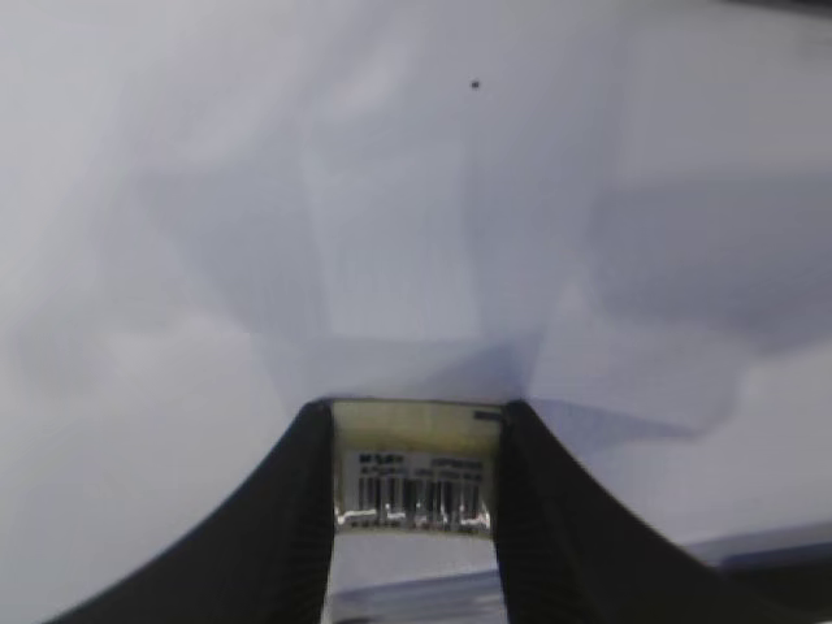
What's the left-right and up-down distance between where the gripper is pointing and the eraser at (414, 489)? Report lengths in mm. Answer: 0 mm to the right and 5 mm down.
